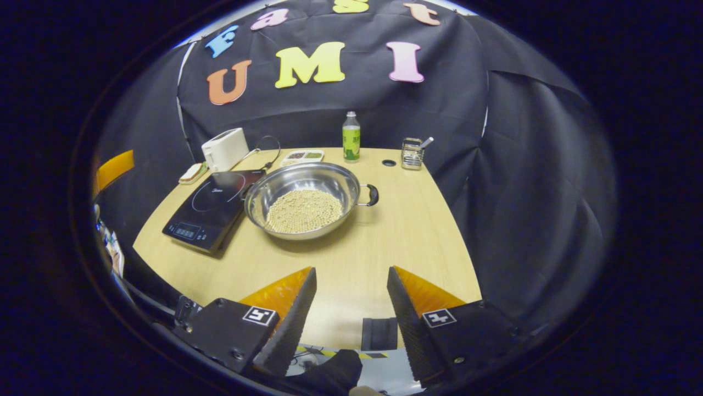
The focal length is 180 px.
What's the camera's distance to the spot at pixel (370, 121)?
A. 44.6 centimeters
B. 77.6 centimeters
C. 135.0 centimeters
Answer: B
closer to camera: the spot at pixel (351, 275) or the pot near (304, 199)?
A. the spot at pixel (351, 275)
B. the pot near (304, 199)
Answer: A
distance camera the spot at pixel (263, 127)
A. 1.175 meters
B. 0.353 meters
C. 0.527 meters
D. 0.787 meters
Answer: D
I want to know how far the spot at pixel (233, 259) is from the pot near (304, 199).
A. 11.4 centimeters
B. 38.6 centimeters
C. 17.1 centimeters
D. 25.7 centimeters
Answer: D
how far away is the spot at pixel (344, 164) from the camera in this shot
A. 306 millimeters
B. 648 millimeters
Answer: B
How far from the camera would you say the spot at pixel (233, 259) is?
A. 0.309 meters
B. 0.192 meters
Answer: A
